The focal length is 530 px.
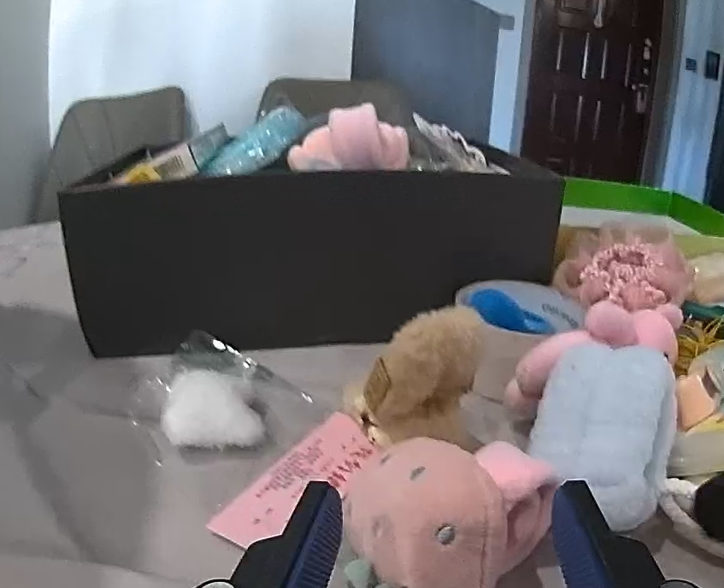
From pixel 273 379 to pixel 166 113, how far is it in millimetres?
1177

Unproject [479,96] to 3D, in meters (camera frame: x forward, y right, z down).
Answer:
(1.367, 0.304, -0.554)

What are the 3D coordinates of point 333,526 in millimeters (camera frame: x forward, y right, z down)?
(109, -7, 51)

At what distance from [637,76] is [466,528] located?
11.497 ft

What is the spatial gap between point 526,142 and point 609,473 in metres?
3.128

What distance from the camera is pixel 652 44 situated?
9.021 ft

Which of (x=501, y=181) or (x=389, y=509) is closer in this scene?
(x=389, y=509)

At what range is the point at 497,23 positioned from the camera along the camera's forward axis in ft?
4.228

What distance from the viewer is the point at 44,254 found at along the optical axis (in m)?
0.537

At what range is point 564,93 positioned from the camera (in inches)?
113.74

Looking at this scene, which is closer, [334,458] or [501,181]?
[334,458]

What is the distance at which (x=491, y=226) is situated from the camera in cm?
32.1

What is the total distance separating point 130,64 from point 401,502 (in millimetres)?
1481

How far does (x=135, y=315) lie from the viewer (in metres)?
0.318

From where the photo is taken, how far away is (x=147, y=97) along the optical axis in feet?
4.140

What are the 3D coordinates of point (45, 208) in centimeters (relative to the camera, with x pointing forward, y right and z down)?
(123.3, -86.0, -24.9)

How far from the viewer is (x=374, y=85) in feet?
4.331

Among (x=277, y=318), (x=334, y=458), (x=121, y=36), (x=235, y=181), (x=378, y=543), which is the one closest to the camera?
(x=378, y=543)

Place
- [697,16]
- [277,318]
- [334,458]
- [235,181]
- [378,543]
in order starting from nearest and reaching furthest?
[378,543], [334,458], [235,181], [277,318], [697,16]

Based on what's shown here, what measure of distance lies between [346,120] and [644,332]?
8.25 inches

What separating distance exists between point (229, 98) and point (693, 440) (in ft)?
4.563

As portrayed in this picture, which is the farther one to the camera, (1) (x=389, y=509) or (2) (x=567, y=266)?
(2) (x=567, y=266)

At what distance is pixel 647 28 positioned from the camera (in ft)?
8.877
